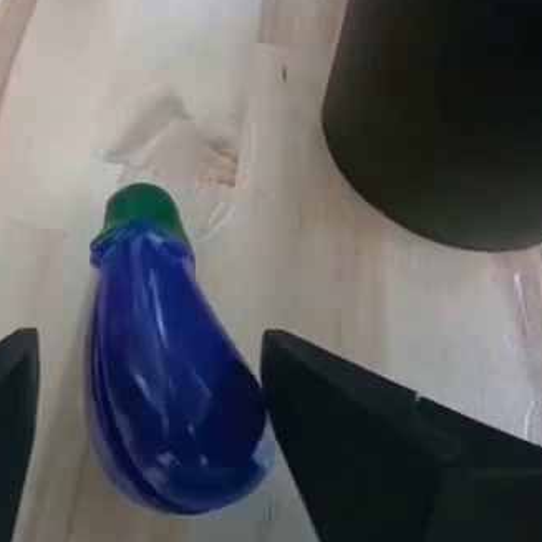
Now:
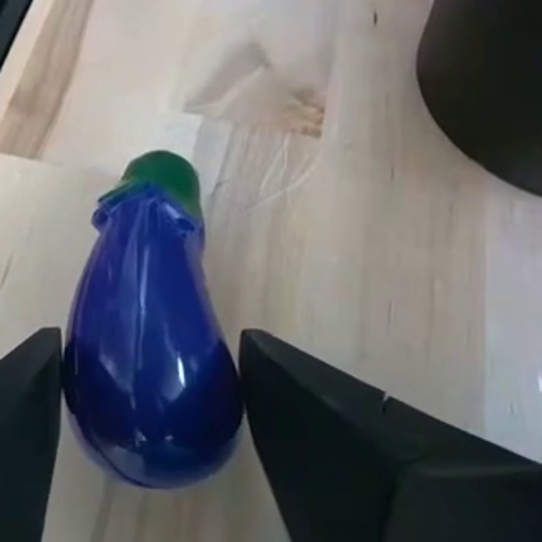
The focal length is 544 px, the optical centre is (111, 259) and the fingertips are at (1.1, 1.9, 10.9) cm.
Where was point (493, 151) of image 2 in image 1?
[391, 200]
